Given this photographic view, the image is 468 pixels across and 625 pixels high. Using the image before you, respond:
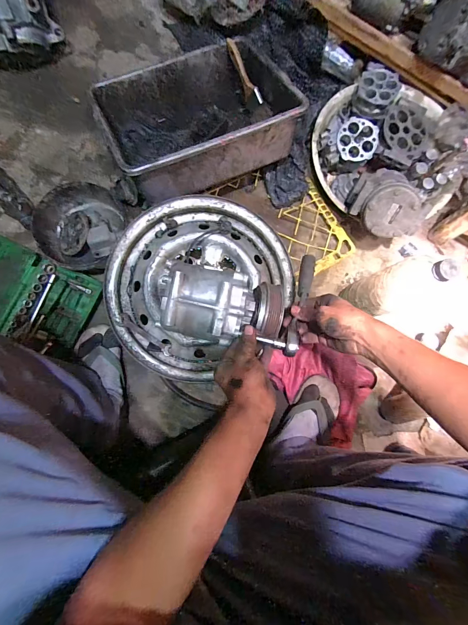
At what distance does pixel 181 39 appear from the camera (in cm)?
78.9

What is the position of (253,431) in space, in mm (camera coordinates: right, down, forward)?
(23, 142, 365)

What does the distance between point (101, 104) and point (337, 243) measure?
23.99 inches

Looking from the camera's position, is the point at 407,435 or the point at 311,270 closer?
the point at 311,270

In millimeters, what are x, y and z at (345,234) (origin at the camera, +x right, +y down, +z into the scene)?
(270, -188, 743)

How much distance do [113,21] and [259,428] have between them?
0.990 meters

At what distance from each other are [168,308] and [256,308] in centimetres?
13.7

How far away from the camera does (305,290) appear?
521mm

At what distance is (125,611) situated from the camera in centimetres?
25.7

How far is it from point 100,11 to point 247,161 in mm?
538

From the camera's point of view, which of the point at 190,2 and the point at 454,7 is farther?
the point at 190,2

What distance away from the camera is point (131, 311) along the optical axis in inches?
23.80

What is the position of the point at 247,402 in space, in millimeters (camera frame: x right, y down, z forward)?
(16, 110, 377)

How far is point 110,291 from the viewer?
0.575 meters

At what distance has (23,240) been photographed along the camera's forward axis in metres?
0.705

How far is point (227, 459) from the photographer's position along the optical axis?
0.337 meters

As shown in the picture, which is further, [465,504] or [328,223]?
[328,223]

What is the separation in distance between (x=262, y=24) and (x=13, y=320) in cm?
87.1

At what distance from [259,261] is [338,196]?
0.989ft

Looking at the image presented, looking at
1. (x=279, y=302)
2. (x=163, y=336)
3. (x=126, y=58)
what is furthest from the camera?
(x=126, y=58)

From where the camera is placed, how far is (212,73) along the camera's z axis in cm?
71.4

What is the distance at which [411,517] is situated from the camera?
13.11 inches

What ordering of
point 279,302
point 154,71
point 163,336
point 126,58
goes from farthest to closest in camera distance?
point 126,58, point 154,71, point 163,336, point 279,302
